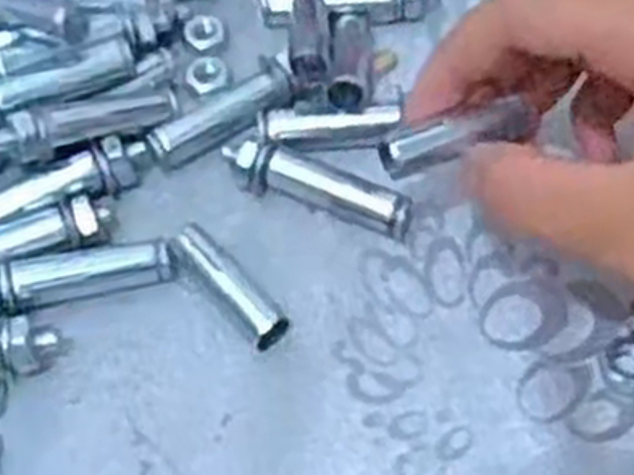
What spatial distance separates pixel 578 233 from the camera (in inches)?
11.08

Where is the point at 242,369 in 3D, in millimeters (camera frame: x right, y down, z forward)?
(-19, 34, 327)

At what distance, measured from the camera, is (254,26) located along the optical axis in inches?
15.09

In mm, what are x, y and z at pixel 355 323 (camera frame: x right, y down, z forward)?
(10, 23, 333)

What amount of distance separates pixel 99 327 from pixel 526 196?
0.118 meters

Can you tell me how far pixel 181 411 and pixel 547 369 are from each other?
0.312 feet

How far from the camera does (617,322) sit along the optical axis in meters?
0.326

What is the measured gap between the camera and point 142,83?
1.173 ft

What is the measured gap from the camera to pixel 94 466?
313mm

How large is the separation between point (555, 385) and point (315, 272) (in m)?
0.070

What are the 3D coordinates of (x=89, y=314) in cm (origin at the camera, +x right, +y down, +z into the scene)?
(-6.0, 2.0, 32.7)

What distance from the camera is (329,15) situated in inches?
14.63

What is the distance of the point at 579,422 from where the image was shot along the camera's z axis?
0.318 m

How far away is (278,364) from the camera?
328 millimetres

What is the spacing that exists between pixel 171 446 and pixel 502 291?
96 millimetres

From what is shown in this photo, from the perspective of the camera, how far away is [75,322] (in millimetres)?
326
